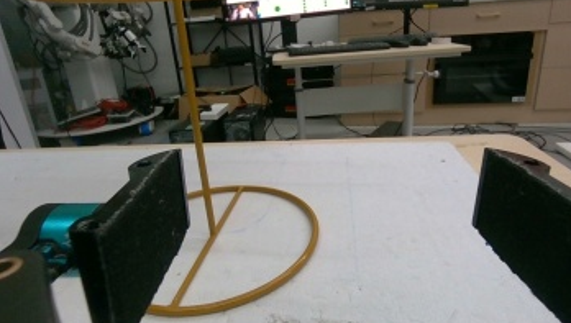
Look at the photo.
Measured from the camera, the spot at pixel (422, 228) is 0.3 m away.
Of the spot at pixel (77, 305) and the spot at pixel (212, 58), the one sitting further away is the spot at pixel (212, 58).
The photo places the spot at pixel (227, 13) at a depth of 1.7 m.
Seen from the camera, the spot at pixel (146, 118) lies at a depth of 2.9 m.
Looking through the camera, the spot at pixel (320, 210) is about 0.3 m away.
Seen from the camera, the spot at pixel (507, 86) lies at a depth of 2.4 m.
